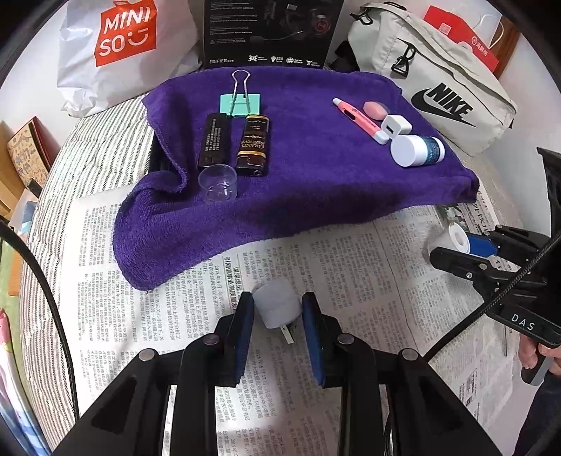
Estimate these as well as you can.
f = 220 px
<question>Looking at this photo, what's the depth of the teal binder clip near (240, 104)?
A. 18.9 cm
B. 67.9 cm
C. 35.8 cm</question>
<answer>A. 18.9 cm</answer>
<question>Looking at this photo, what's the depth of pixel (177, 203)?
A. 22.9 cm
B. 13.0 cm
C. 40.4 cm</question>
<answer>B. 13.0 cm</answer>
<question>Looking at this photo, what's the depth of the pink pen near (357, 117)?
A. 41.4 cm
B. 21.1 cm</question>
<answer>B. 21.1 cm</answer>
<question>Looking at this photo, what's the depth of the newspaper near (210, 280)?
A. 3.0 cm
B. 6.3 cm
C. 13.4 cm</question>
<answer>C. 13.4 cm</answer>
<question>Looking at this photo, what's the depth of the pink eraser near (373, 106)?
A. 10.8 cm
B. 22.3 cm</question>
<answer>B. 22.3 cm</answer>
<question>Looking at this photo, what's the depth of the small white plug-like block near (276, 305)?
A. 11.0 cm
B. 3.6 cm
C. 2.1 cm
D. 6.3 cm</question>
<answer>A. 11.0 cm</answer>
